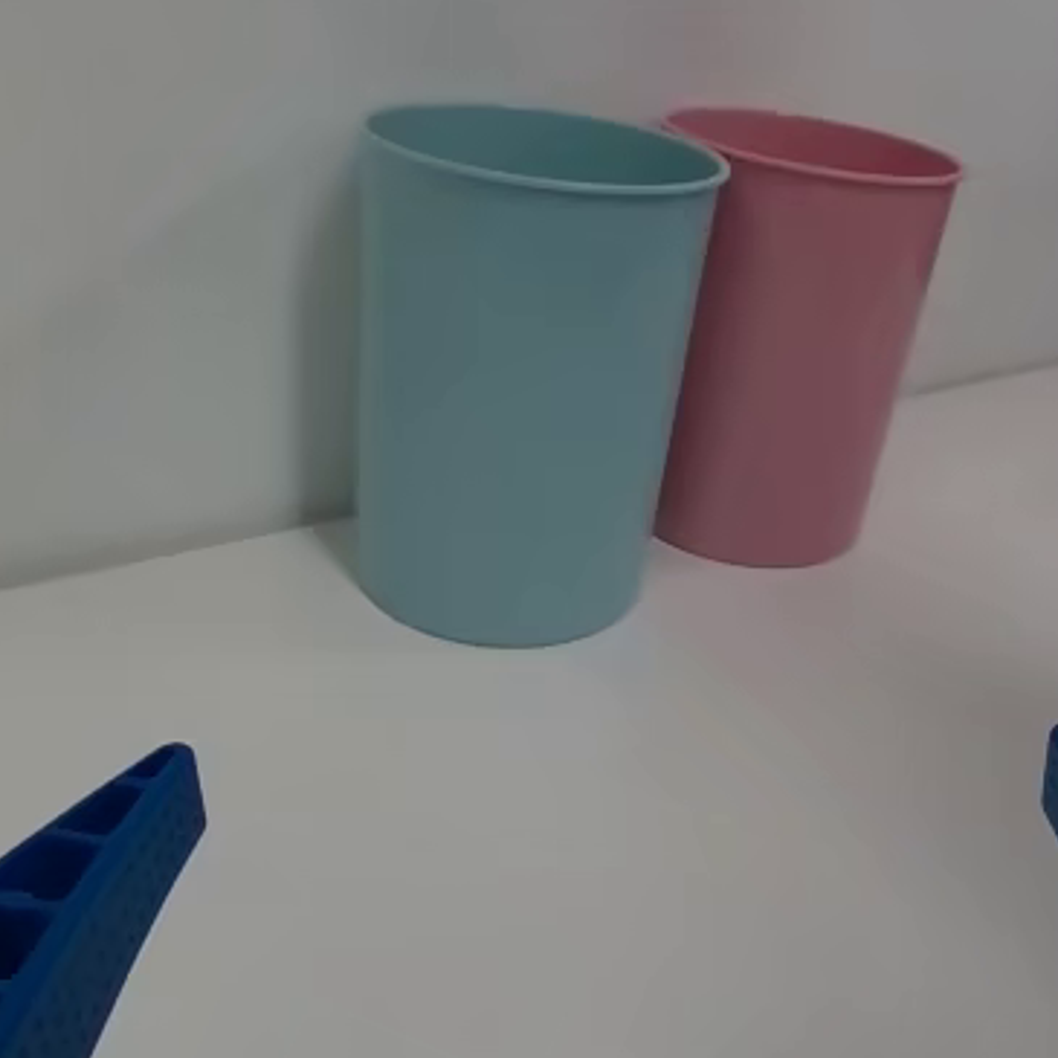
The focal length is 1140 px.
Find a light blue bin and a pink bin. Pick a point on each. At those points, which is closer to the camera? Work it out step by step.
Light blue bin: at (508, 381), depth ≈ 47.5 cm
Pink bin: at (798, 357), depth ≈ 58.3 cm
Depths: 47.5 < 58.3
Closer: light blue bin
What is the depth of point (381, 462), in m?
0.516
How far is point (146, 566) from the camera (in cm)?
55.8
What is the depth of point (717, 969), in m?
0.380
